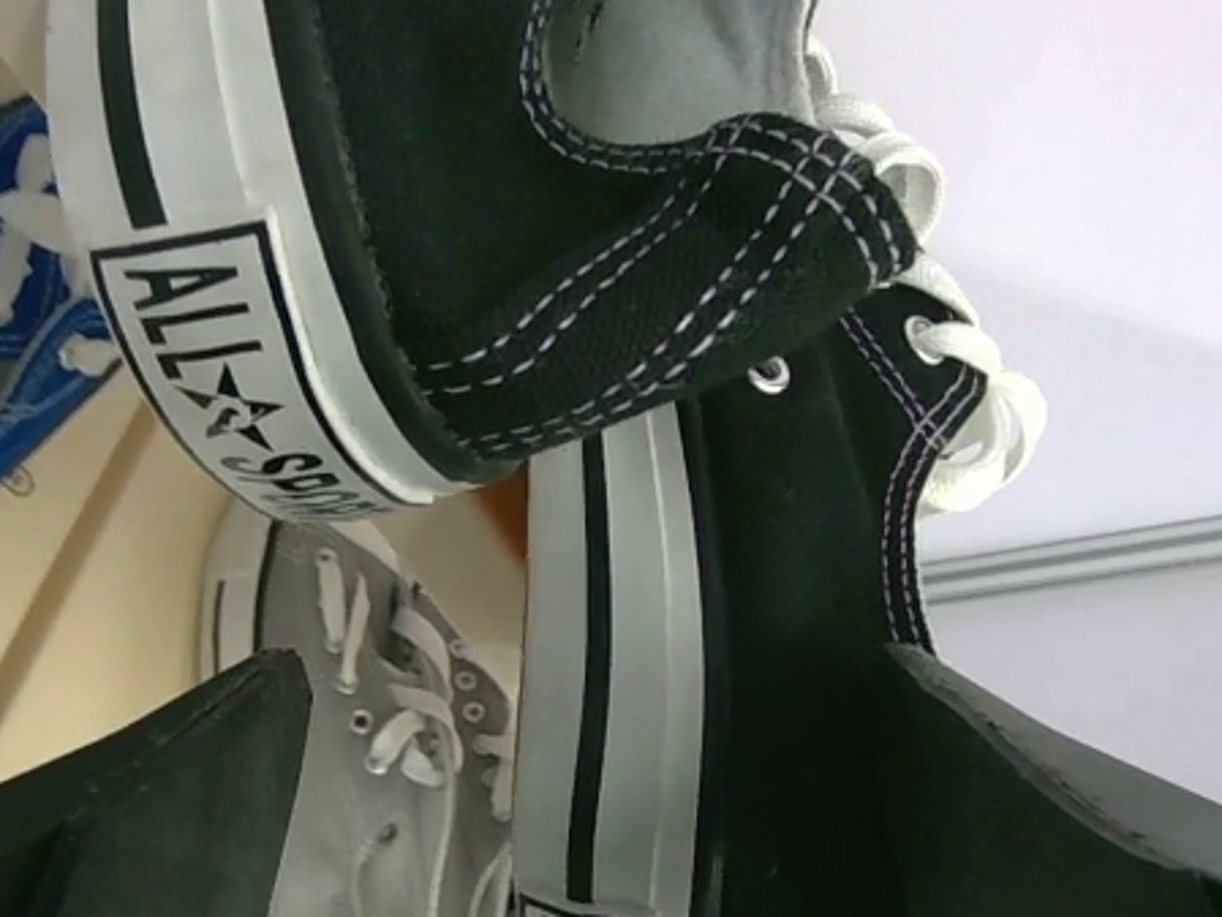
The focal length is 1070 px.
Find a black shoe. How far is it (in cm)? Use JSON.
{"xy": [450, 175], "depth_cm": 10.0}
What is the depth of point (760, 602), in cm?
13.2
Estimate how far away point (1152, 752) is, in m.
0.813
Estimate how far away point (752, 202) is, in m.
0.104
